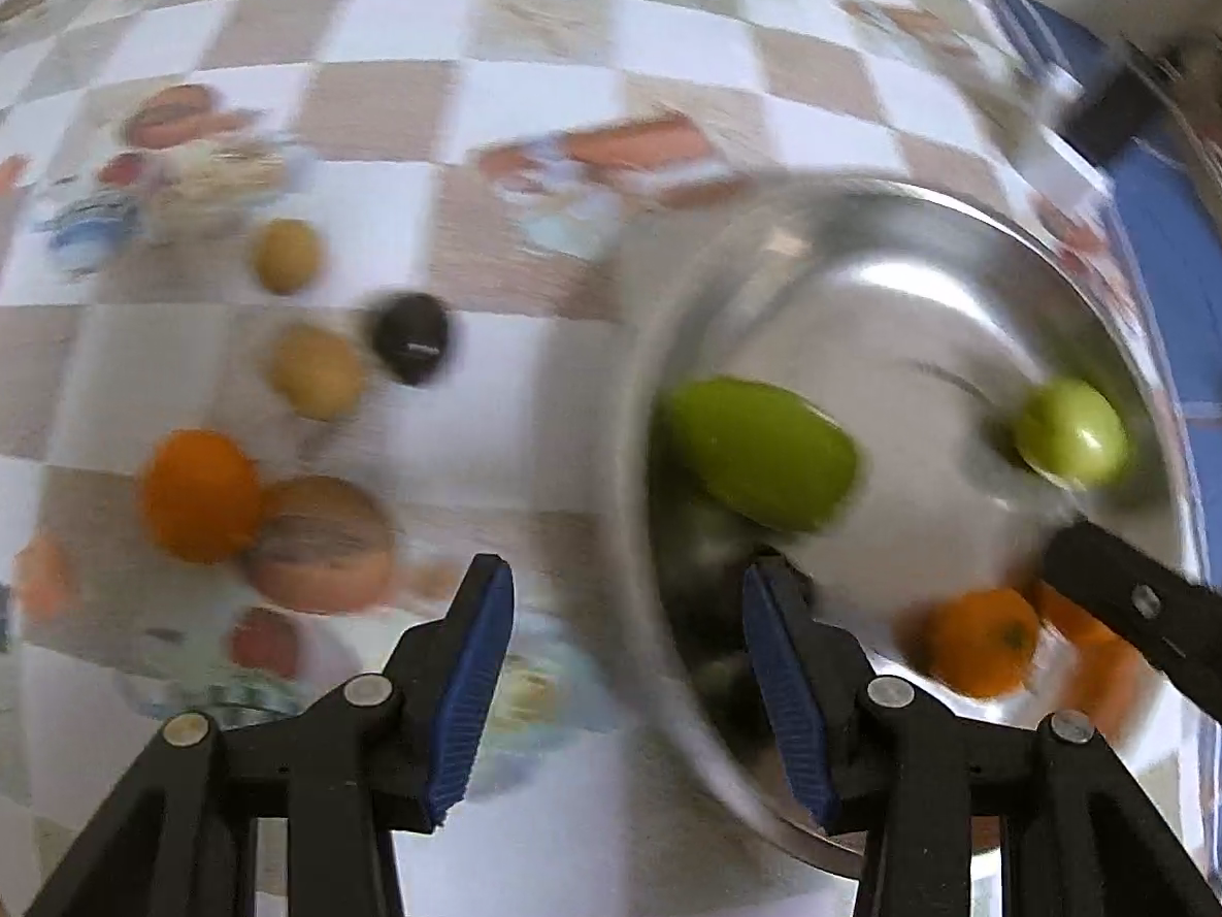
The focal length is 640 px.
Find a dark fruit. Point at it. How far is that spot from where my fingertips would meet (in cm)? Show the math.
Where the fingertips would meet: pixel (620, 568), depth ≈ 13.1 cm
Dark fruit: pixel (410, 338), depth ≈ 17.1 cm
Forward = object depth - fingertip depth = 17.1 - 13.1 = 4.0 cm
Right of the fingertips ≈ -5.9 cm
Down from the fingertips ≈ -5.3 cm
Total distance = √(forward² + right² + down²) = √(4.0² + (-5.9)² + (-5.3)²) = 8.9 cm
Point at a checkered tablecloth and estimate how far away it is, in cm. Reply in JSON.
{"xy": [405, 19], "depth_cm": 24.2}
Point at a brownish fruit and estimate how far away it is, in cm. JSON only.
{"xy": [317, 370], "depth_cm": 16.1}
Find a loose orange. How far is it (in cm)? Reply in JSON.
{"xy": [199, 495], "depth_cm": 13.6}
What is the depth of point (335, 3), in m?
0.241
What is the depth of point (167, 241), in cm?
18.6
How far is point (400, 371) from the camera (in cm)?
17.3
